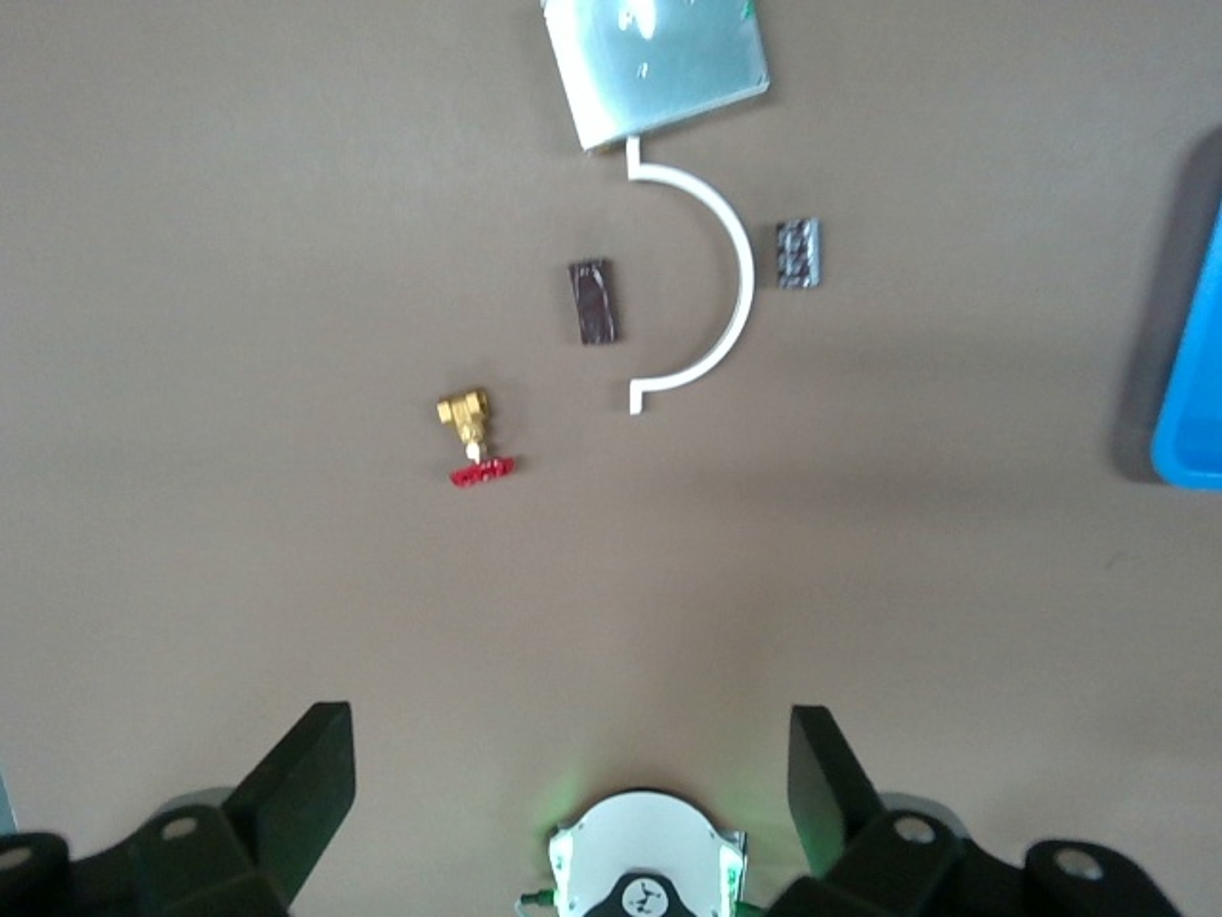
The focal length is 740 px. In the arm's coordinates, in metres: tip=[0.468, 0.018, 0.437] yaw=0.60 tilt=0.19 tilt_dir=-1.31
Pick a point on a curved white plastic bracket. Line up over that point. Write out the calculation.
Curved white plastic bracket: pixel (680, 180)
Going straight down, the gripper lands at: (638, 399)
Offset right in the image: about 0.033 m
Offset up in the image: about 0.158 m
Image right, in the arm's axes = (cos(yaw), sin(yaw)) = (cos(0.60), sin(0.60)) = (0.825, 0.565)
Image up, in the arm's axes = (-sin(yaw), cos(yaw)) = (-0.565, 0.825)
Move = offset right * image right + offset up * image up = 0.033 * (0.825, 0.565) + 0.158 * (-0.565, 0.825) = (-0.062, 0.149) m
Goal = tip + move = (0.468, 0.018) + (-0.062, 0.149) = (0.406, 0.167) m
Length of the move = sqrt((-0.062)^2 + 0.149^2) = 0.161 m
Lined up to begin with (within 0.02 m)? 0.161 >= 0.02, so no
